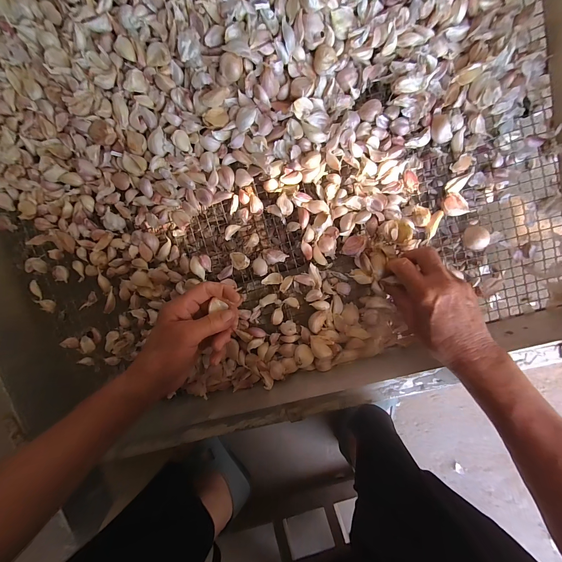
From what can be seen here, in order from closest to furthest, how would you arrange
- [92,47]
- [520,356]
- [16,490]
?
[16,490]
[520,356]
[92,47]

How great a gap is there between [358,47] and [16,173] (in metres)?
0.483

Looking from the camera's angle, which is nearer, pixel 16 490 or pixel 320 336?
pixel 16 490

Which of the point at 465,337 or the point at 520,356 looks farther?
the point at 520,356

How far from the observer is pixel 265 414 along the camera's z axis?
0.330 meters

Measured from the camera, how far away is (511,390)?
0.247m

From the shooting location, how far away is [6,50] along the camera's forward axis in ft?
1.130

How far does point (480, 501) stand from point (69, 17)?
0.972m

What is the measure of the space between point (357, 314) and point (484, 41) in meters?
0.359

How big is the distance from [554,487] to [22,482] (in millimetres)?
442

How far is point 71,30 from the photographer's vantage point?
1.101 ft

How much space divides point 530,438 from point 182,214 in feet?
1.494

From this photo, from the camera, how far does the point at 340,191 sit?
357 millimetres

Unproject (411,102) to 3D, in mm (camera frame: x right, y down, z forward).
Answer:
(165, -226, 337)

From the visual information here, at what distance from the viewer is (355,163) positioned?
36.1 centimetres

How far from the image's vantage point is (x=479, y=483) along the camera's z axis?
472mm

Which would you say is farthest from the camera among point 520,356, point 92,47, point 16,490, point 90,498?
point 90,498

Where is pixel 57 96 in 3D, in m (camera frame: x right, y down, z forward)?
(-0.294, -0.242, 0.349)

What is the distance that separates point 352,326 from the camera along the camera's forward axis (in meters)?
0.366

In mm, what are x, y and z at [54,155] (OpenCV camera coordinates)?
(-309, -171, 363)

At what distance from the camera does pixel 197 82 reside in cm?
33.8

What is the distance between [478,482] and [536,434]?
352mm

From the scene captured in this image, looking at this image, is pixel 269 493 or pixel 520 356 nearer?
pixel 520 356
